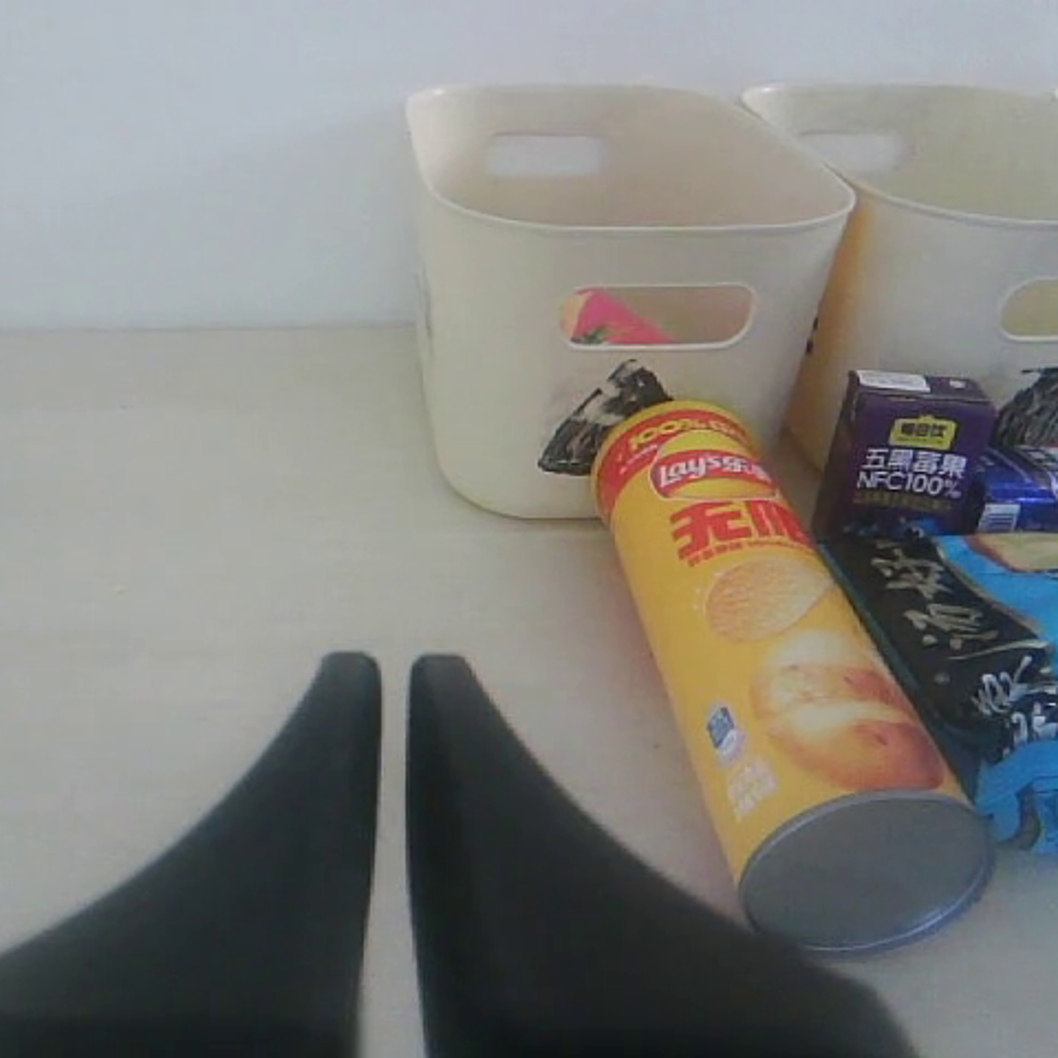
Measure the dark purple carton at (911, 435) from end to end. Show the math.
Real size ≈ 6.8 cm
Opposite edges: (886, 537), (927, 375)
Size in the image = √((927 − 886)² + (537 − 375)²) = 167 px
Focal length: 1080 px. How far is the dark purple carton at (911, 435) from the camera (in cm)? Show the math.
Depth = focal length × real size / size in the image = 1080 × 6.8 / 167 = 44.0 cm
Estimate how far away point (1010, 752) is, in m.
0.330
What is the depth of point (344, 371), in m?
0.632
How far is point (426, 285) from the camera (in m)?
0.486
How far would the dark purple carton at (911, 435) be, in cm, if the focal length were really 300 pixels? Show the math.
Depth = focal length × real size / size in the image = 300 × 6.8 / 167 = 12.2 cm
